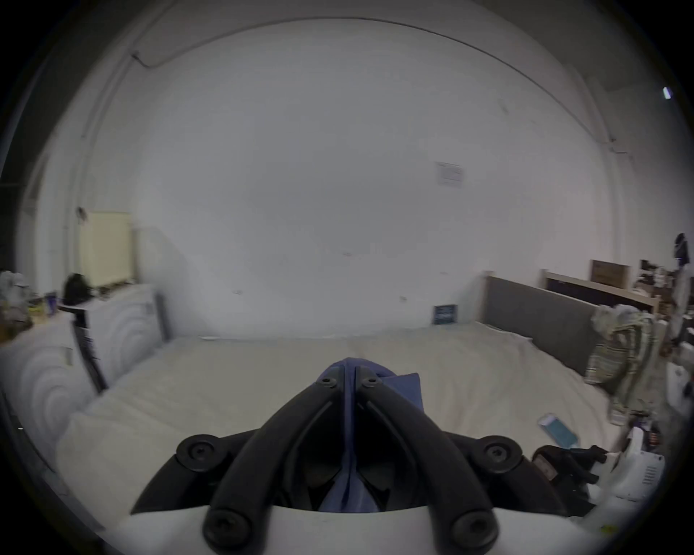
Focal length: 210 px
farther from viewpoint the point at column 296, row 360 vs the point at column 251, row 266 = point at column 251, row 266
the point at column 419, row 323 distance from viewpoint (inches) = 48.4
the point at column 481, row 175 z distance from camera (inches) = 44.4
the point at column 458, row 315 distance from lens (inches) = 49.3
